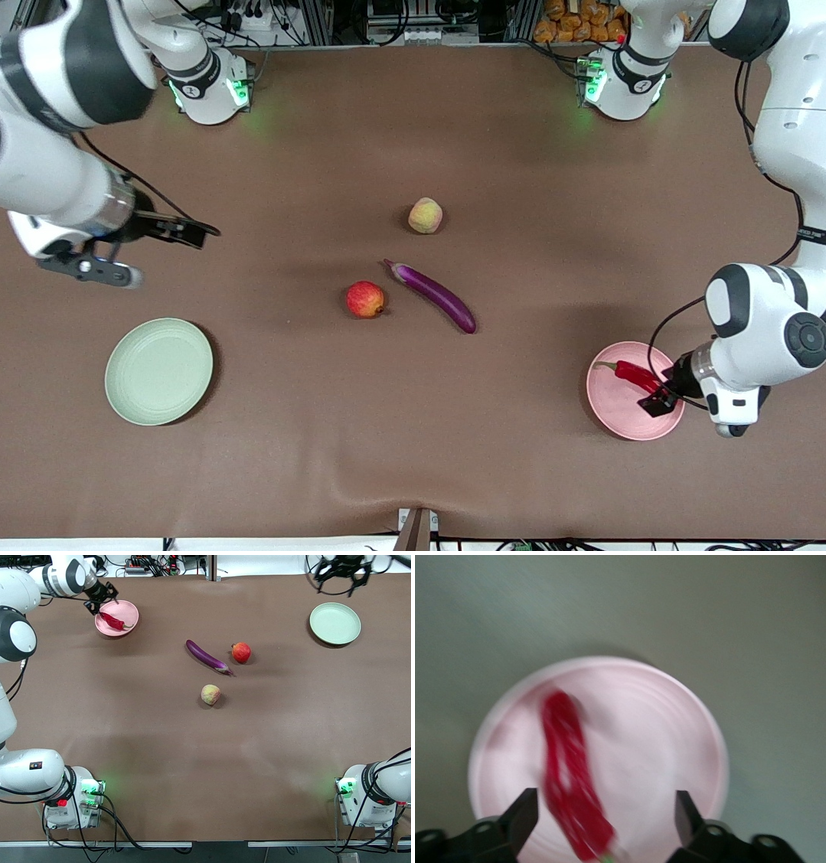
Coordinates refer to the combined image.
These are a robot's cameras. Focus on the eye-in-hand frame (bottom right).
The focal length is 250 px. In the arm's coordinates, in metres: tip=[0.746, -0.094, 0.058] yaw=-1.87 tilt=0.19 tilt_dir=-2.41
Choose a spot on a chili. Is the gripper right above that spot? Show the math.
Chili: at (572, 780)
Going straight down, the gripper lands at: (601, 775)
Error right in the image ≈ -0.022 m
Error up in the image ≈ 0.007 m, ignoring height (the point only appears below the landing spot because of the viewpoint)
Image right, in the arm's axes = (cos(yaw), sin(yaw)) = (cos(-1.87), sin(-1.87)) = (-0.295, -0.956)
Image up, in the arm's axes = (-sin(yaw), cos(yaw)) = (0.956, -0.295)
Move = error right · image right + error up · image up = -0.022 · (-0.295, -0.956) + 0.007 · (0.956, -0.295) = (0.013, 0.019) m
Target = tip + move = (0.746, -0.094) + (0.013, 0.019) = (0.759, -0.075) m
Distance to move = √(0.013² + 0.019²) = 0.023 m
Lined up (within 0.02 m)? 0.023 ≥ 0.02, so no
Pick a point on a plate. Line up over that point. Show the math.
Plate: at (658, 747)
Going straight down, the gripper lands at: (601, 775)
Error right in the image ≈ 0.050 m
Error up in the image ≈ 0.023 m
Image right, in the arm's axes = (cos(yaw), sin(yaw)) = (cos(-1.87), sin(-1.87)) = (-0.295, -0.956)
Image up, in the arm's axes = (-sin(yaw), cos(yaw)) = (0.956, -0.295)
Move = error right · image right + error up · image up = 0.050 · (-0.295, -0.956) + 0.023 · (0.956, -0.295) = (0.007, -0.055) m
Target = tip + move = (0.746, -0.094) + (0.007, -0.055) = (0.753, -0.149) m
Distance to move = √(0.007² + (-0.055)²) = 0.055 m
Already lined up (within 0.02 m)? 0.055 ≥ 0.02, so no
